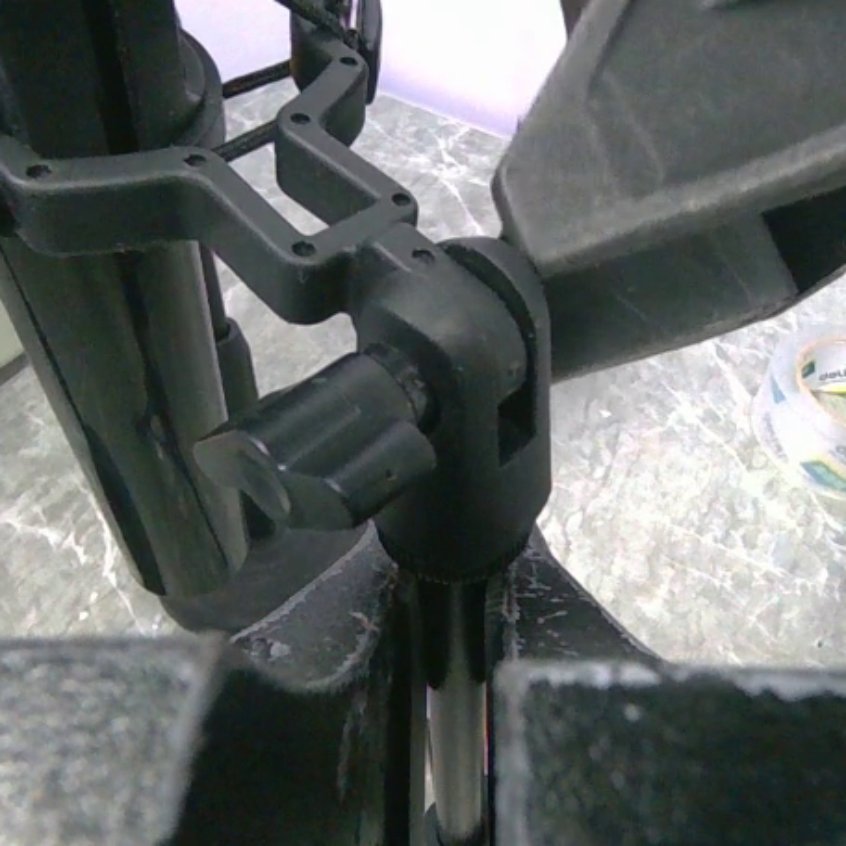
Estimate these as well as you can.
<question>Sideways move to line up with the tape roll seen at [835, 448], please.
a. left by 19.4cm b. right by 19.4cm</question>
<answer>b.</answer>
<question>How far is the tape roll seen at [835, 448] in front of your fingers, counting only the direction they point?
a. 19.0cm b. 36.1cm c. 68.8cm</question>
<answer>a.</answer>
